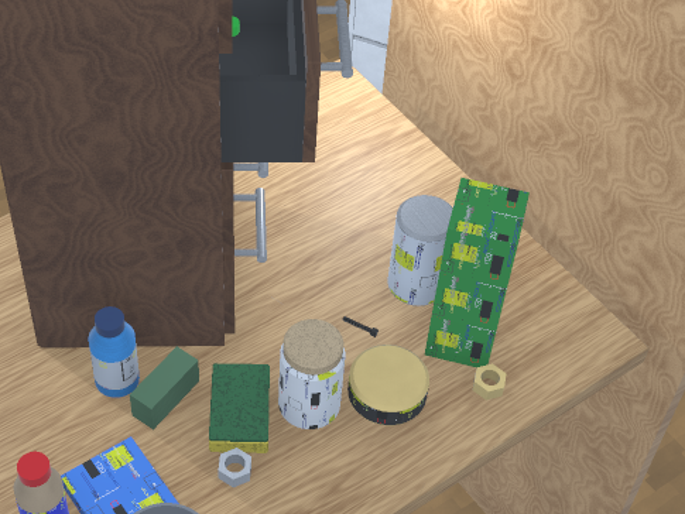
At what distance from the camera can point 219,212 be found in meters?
1.27

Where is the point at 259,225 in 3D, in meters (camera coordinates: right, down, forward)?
(-0.092, -0.035, 1.460)

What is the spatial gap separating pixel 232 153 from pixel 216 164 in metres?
0.02

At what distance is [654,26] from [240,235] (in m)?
0.52

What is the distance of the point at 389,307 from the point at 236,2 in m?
0.39

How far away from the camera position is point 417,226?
1.41 m

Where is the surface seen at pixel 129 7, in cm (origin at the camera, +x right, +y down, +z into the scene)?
(-17.4, -20.4, 107.1)

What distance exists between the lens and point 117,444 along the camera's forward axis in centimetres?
133.9

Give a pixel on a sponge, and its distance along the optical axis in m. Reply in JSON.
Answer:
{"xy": [239, 407], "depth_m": 1.366}

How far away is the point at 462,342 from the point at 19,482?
0.49 meters

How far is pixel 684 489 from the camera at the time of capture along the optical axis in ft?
7.49

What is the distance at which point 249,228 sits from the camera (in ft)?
5.11

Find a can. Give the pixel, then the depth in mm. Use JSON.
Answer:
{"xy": [389, 384], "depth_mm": 1387}

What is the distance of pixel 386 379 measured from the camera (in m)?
1.39

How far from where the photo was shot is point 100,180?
1229mm

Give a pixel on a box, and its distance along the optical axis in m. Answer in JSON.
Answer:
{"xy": [115, 489], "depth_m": 1.306}

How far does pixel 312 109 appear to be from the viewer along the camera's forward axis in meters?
1.19
